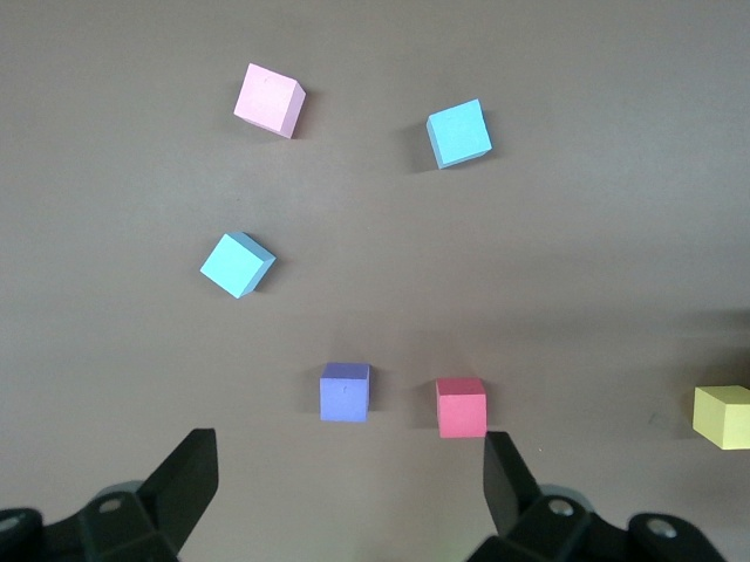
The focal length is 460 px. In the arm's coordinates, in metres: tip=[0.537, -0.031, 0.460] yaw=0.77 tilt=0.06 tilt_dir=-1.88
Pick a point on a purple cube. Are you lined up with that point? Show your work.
Purple cube: at (345, 391)
Going straight down, the gripper lands at: (388, 292)
Error right in the image ≈ -0.055 m
Error up in the image ≈ -0.123 m
Image right, in the arm's axes = (cos(yaw), sin(yaw)) = (cos(0.77), sin(0.77)) = (0.718, 0.696)
Image up, in the arm's axes = (-sin(yaw), cos(yaw)) = (-0.696, 0.718)
Move = error right * image right + error up * image up = -0.055 * (0.718, 0.696) + (-0.123) * (-0.696, 0.718) = (0.046, -0.127) m
Target = tip + move = (0.537, -0.031) + (0.046, -0.127) = (0.583, -0.158) m
Length of the move = sqrt(0.046^2 + (-0.127)^2) = 0.135 m
Lined up (within 0.02 m)? 0.135 >= 0.02, so no
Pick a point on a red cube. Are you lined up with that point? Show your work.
Red cube: at (462, 405)
Going straight down, the gripper lands at: (388, 292)
Error right in the image ≈ 0.096 m
Error up in the image ≈ -0.141 m
Image right, in the arm's axes = (cos(yaw), sin(yaw)) = (cos(0.77), sin(0.77)) = (0.718, 0.696)
Image up, in the arm's axes = (-sin(yaw), cos(yaw)) = (-0.696, 0.718)
Move = error right * image right + error up * image up = 0.096 * (0.718, 0.696) + (-0.141) * (-0.696, 0.718) = (0.167, -0.034) m
Target = tip + move = (0.537, -0.031) + (0.167, -0.034) = (0.704, -0.065) m
Length of the move = sqrt(0.167^2 + (-0.034)^2) = 0.170 m
Lined up (within 0.02 m)? 0.170 >= 0.02, so no
